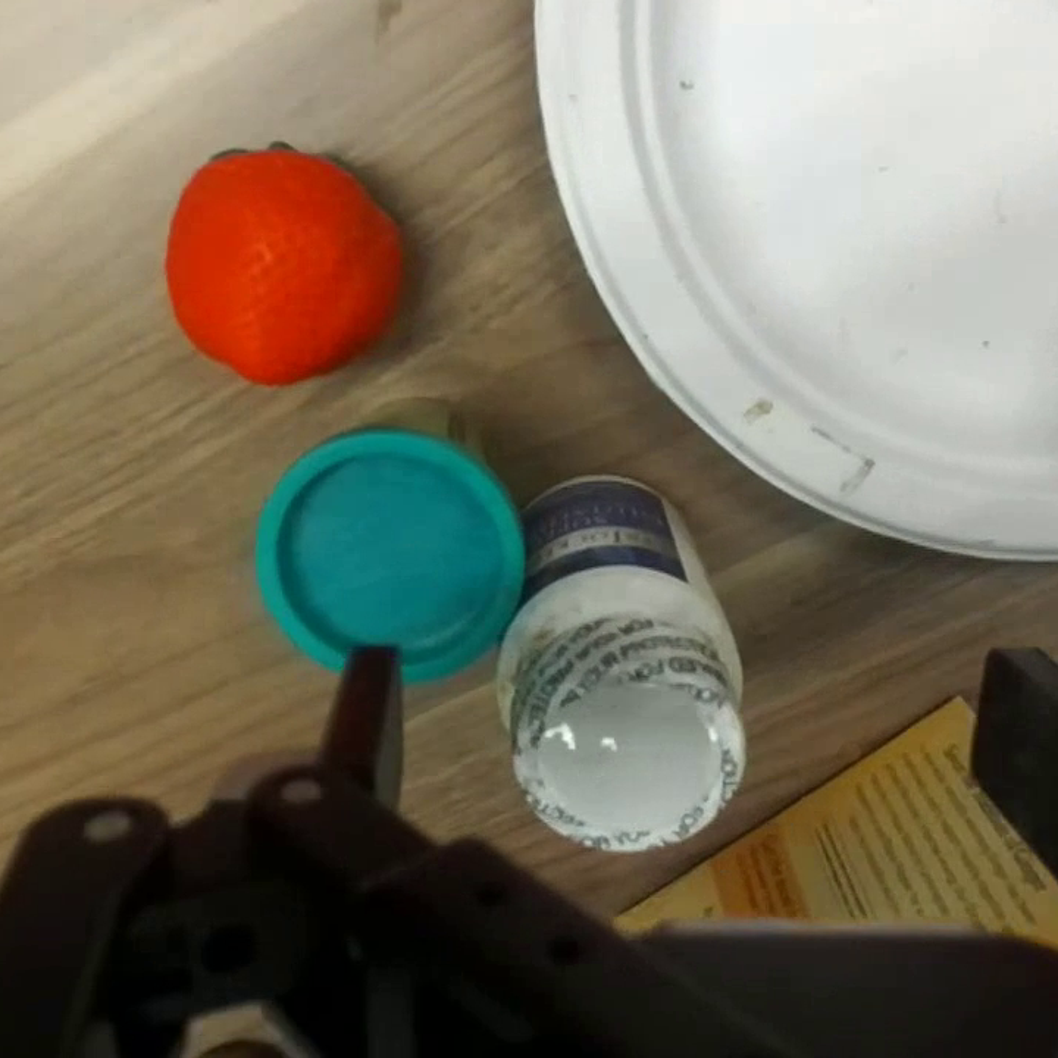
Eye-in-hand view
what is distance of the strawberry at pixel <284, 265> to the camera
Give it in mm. about 195 mm
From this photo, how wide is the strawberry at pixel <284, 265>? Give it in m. about 0.046 m
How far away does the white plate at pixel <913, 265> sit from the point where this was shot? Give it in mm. about 230 mm
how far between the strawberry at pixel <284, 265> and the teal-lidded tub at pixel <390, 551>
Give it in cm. about 5.6 cm
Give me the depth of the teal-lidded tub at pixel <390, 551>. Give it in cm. about 20.6 cm
